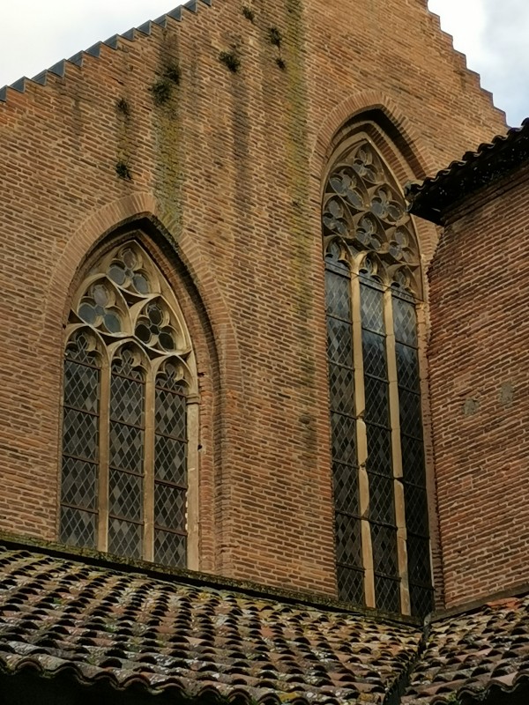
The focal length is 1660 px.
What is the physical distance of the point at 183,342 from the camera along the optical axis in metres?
17.2

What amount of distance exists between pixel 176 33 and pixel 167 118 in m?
1.10

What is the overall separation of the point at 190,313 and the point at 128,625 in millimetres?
5594

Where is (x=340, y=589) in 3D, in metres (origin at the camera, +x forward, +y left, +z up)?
(17.34, -0.80, -2.48)

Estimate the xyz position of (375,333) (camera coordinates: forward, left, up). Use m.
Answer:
(19.19, -1.28, 0.22)

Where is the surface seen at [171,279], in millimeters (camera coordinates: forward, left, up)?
(17250, 967, 756)

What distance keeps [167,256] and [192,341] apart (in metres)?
0.93

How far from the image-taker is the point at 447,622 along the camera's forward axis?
50.3ft

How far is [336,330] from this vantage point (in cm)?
1872

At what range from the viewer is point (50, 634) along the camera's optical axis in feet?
36.8

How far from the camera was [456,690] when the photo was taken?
40.1 feet

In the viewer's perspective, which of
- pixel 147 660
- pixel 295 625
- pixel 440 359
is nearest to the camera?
pixel 147 660

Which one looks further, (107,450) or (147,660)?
(107,450)

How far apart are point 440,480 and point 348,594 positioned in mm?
1534

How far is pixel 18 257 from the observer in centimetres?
1574

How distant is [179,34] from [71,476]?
17.4ft

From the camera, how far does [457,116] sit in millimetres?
21188

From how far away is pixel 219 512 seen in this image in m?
16.4

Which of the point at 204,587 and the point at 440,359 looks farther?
the point at 440,359

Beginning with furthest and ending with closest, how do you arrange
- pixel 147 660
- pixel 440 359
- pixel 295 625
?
pixel 440 359 → pixel 295 625 → pixel 147 660

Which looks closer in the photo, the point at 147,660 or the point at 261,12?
the point at 147,660

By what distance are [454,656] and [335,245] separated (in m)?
6.99

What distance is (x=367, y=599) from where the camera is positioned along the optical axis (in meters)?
17.5
